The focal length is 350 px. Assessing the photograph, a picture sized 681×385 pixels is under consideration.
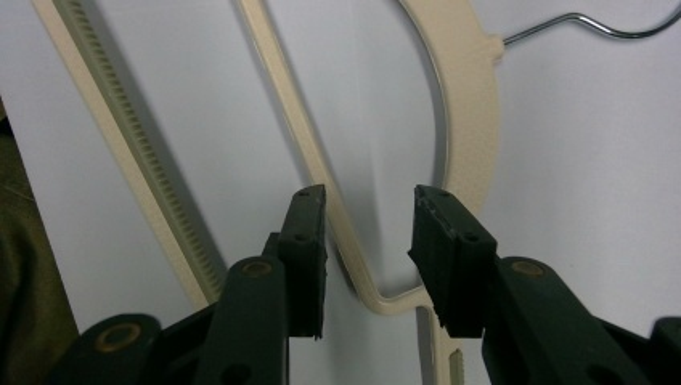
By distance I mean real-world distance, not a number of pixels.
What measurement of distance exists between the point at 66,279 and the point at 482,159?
0.526 ft

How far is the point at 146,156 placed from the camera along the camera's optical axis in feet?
0.399

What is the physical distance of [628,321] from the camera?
141mm

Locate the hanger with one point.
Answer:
(322, 170)

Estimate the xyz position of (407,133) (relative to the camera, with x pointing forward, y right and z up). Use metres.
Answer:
(0.125, 0.024, 0.021)

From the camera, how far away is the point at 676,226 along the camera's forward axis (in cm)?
13.5

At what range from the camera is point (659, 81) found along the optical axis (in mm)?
125

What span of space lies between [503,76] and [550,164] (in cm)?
3.7

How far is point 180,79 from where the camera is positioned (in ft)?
0.389

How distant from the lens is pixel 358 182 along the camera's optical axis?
0.127m

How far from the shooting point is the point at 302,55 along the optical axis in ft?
0.390

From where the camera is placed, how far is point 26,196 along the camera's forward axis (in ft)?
0.506

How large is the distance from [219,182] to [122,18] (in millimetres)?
62

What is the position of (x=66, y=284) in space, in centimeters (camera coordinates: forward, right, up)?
(13.0, -10.3, -3.5)

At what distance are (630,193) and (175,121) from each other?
0.170 meters
